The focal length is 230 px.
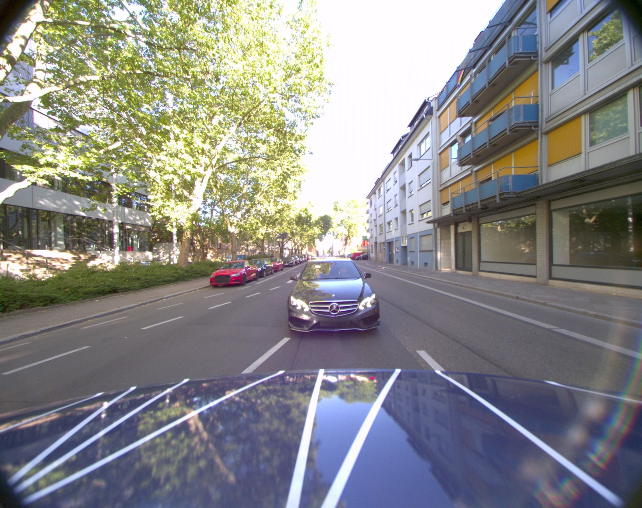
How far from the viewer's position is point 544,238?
8.90m

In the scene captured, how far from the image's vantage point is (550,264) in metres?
8.77

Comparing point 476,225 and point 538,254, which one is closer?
point 538,254

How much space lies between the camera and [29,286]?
311 inches

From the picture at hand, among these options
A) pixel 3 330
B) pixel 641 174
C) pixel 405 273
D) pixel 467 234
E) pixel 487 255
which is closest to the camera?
pixel 3 330

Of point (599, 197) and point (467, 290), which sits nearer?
point (599, 197)

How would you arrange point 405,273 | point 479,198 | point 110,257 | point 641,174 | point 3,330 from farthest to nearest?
point 110,257 > point 405,273 > point 479,198 > point 641,174 > point 3,330

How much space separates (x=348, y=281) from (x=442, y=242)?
13.9m

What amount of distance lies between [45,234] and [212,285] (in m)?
18.3

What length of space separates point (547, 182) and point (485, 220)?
3.59m

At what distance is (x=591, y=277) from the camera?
7460 millimetres

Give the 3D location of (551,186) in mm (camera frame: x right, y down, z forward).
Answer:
(7772, -2356, 7625)

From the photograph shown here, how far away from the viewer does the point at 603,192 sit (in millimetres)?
7052

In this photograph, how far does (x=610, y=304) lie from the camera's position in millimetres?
6394

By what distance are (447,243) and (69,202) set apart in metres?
31.0

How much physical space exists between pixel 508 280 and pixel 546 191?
15.5ft

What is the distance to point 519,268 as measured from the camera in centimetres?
1022

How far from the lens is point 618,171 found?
5.87 meters

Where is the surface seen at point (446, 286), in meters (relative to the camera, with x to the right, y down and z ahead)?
(6.42, 1.52, 11.69)

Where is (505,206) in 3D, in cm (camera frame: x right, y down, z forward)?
(847, -229, 1040)

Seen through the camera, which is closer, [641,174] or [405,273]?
[641,174]

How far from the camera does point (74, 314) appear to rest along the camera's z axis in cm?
712

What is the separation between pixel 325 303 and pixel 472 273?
12856 mm
